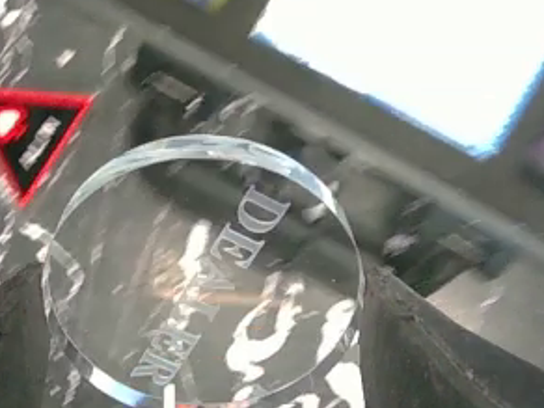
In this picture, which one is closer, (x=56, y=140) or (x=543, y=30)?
(x=543, y=30)

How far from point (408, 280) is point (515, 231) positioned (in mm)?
46

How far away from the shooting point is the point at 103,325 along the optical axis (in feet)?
0.49

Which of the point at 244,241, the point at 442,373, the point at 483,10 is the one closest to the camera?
the point at 442,373

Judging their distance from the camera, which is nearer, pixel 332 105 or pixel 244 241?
pixel 244 241

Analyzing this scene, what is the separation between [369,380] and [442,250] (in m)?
0.15

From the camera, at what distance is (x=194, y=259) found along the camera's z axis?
0.15m

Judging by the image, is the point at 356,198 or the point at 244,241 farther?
the point at 356,198

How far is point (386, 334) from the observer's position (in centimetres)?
12.5

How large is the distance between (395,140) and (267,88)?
4.9 centimetres

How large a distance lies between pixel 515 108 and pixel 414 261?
0.07 meters

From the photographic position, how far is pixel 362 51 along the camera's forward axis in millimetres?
245

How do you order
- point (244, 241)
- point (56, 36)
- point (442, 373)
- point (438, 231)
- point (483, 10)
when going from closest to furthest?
point (442, 373) < point (244, 241) < point (483, 10) < point (438, 231) < point (56, 36)

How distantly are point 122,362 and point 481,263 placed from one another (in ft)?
0.54

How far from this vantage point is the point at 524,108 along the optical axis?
25.8 centimetres

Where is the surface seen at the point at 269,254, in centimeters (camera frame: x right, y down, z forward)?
(-0.1, 1.0, 14.8)

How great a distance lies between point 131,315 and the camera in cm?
15.0

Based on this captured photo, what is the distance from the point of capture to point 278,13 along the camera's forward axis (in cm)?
24.3

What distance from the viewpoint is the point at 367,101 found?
0.842 feet

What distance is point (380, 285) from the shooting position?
0.434 feet

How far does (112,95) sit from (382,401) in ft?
0.70

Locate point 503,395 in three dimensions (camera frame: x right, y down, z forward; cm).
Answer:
(2.6, 2.2, 8.6)

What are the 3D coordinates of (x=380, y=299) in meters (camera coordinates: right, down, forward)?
(0.019, 0.017, 0.130)
